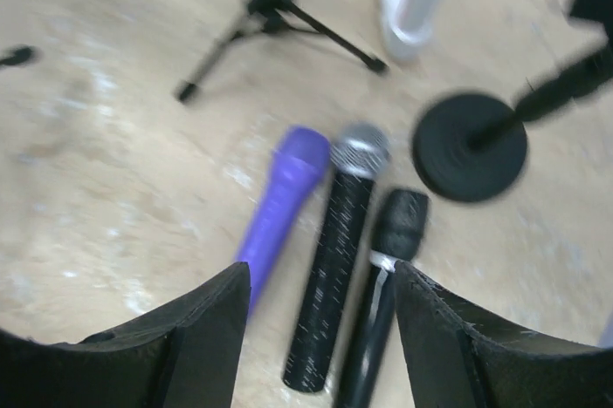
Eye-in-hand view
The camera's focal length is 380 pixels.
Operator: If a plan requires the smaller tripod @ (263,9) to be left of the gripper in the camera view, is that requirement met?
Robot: yes
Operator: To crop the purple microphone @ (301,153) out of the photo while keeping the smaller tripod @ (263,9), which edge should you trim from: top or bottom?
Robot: bottom
